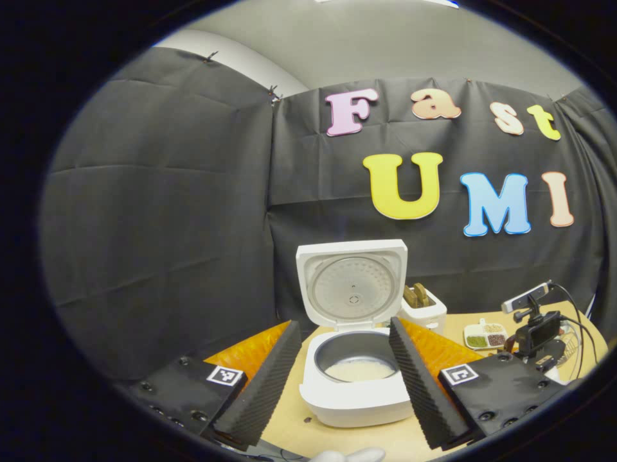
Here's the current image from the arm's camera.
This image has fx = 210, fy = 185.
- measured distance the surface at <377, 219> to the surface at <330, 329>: 0.581 m
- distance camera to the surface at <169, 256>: 0.621 m
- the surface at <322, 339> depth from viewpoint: 0.468 m
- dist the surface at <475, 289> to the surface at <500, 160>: 0.719 m
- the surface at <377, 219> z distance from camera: 0.880 m
